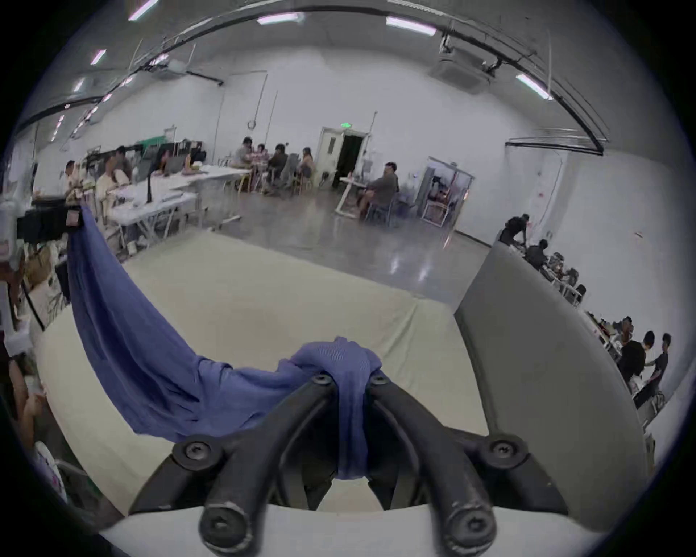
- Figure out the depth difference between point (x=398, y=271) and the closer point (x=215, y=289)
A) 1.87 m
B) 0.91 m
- A) 1.87 m
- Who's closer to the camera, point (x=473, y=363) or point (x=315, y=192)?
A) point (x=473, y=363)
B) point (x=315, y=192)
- A) point (x=473, y=363)
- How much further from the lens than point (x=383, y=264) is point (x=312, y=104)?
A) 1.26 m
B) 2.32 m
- B) 2.32 m
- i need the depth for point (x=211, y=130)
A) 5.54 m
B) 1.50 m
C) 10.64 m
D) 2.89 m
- A) 5.54 m
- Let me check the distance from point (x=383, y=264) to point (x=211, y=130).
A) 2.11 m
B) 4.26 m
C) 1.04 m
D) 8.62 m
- D) 8.62 m
